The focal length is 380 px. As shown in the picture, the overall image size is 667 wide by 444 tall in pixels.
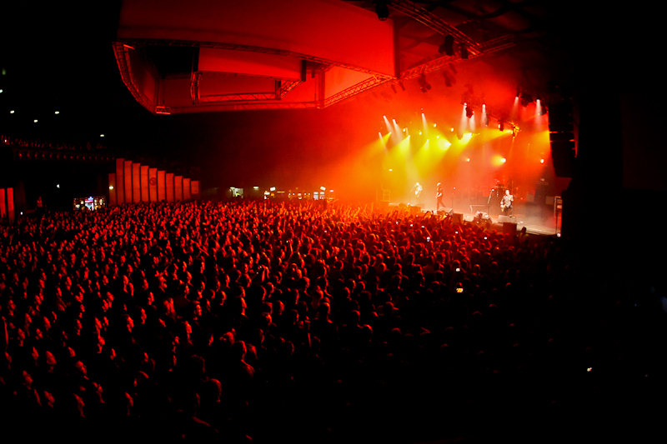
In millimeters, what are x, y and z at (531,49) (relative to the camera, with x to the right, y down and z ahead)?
(4930, -4297, 9570)

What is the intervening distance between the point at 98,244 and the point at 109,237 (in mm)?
684

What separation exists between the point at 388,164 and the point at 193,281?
57.7 feet

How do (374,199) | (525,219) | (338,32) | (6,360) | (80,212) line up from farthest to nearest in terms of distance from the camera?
(374,199)
(525,219)
(80,212)
(338,32)
(6,360)

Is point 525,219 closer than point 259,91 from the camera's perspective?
No

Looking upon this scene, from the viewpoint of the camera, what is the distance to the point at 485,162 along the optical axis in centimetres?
2030

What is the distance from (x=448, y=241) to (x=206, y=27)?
230 inches

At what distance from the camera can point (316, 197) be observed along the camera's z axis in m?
21.5

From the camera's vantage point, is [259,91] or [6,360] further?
[259,91]

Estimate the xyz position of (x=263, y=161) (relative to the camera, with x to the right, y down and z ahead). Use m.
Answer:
(-4.06, -3.51, 22.17)

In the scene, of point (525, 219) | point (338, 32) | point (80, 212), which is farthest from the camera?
point (525, 219)

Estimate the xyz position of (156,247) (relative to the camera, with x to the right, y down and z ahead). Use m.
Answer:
(-3.00, 0.44, 6.52)

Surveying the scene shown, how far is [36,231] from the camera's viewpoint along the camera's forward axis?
27.1ft

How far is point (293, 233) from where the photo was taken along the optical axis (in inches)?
322

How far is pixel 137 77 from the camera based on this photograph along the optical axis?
10922 mm

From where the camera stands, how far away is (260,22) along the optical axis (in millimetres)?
6871

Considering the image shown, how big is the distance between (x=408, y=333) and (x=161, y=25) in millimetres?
6387

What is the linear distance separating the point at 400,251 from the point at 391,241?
18.6 inches

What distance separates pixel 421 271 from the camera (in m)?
5.45

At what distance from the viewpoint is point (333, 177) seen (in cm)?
2186

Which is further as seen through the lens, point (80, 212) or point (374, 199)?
point (374, 199)

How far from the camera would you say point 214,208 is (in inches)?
524

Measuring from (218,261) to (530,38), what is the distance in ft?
23.2
